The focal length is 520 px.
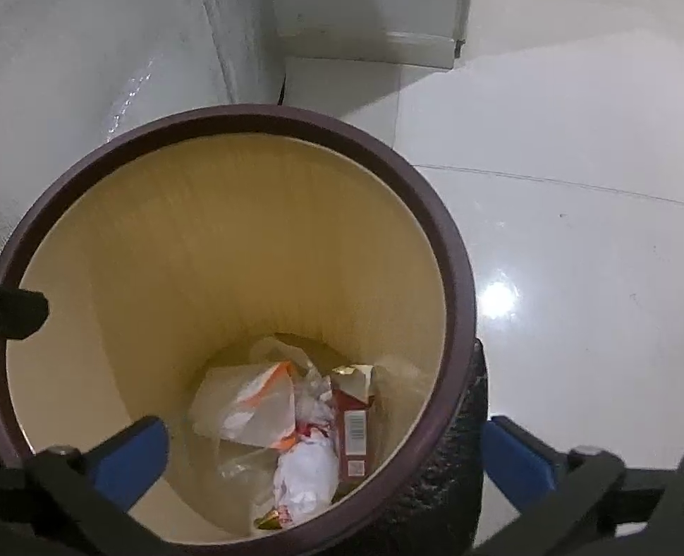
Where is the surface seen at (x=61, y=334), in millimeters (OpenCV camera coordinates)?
(-171, 34, 287)

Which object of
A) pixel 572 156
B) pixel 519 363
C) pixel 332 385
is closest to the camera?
pixel 332 385

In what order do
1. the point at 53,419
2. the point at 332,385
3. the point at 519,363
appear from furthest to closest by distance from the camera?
the point at 519,363 → the point at 332,385 → the point at 53,419

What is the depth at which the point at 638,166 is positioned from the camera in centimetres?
93.8

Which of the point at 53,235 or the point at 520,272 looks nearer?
the point at 53,235

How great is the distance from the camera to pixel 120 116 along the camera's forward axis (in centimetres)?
49.6

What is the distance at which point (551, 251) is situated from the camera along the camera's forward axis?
2.772ft

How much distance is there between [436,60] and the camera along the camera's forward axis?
106.7 centimetres

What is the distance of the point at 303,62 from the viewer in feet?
3.585

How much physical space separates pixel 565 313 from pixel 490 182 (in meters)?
0.278

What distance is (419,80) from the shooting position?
1.056 metres

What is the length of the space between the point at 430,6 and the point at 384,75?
0.183 metres

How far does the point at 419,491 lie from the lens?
43.2 cm

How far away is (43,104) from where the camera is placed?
1.217 feet

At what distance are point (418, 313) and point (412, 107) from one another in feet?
2.684

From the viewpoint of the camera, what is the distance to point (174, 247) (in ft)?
1.169

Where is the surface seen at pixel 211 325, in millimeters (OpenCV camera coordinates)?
(-116, 42, 456)

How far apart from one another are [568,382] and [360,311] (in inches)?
19.09

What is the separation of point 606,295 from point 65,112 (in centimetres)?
81.3

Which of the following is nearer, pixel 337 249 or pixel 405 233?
pixel 405 233

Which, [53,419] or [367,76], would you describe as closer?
[53,419]

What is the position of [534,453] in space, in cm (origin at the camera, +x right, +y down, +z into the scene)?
(4.3, 3.9, 10.6)

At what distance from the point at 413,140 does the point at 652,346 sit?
0.572 m
